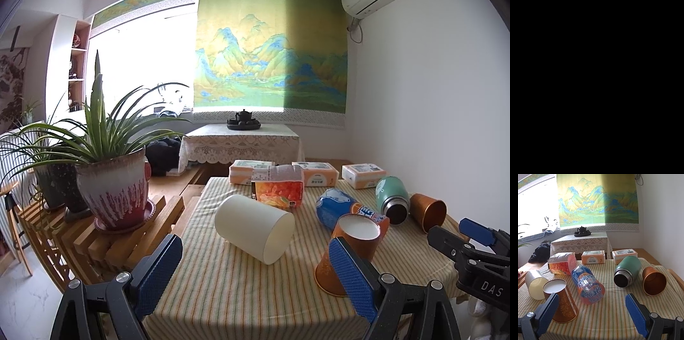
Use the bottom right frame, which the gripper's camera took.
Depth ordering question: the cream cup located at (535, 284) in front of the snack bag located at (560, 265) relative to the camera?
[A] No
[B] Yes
B
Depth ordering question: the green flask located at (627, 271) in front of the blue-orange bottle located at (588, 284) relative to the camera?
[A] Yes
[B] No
B
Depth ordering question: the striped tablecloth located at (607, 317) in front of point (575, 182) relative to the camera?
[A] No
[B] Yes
B
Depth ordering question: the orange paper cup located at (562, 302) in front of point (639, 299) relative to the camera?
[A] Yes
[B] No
A
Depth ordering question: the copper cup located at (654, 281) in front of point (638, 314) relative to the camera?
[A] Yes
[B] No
B
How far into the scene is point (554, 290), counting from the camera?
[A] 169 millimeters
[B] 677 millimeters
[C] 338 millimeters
A
